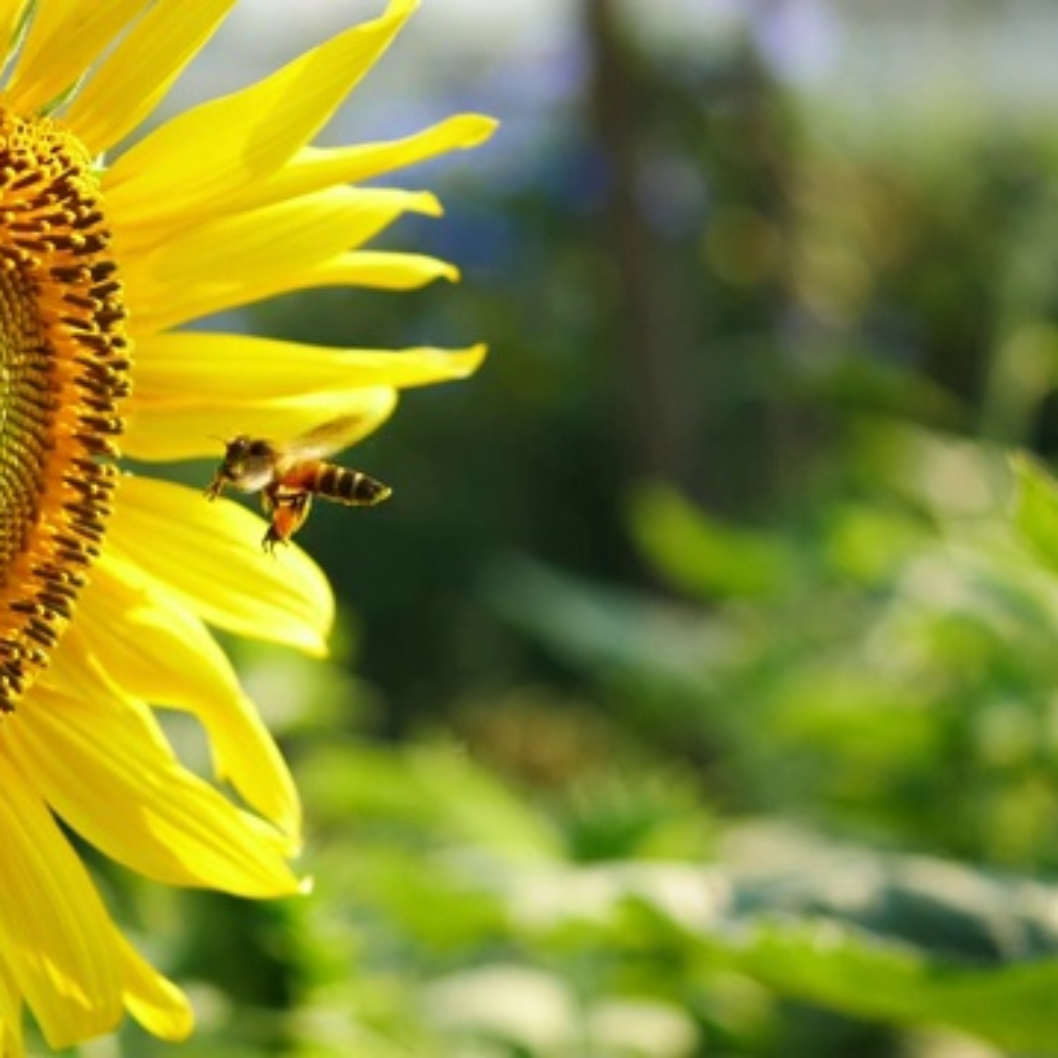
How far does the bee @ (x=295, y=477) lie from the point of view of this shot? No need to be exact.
The z-distance from the camera to the bee @ (x=295, y=477) is 38 centimetres.
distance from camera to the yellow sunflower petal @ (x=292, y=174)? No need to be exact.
The yellow sunflower petal @ (x=292, y=174) appears at a camera distance of 36 centimetres.
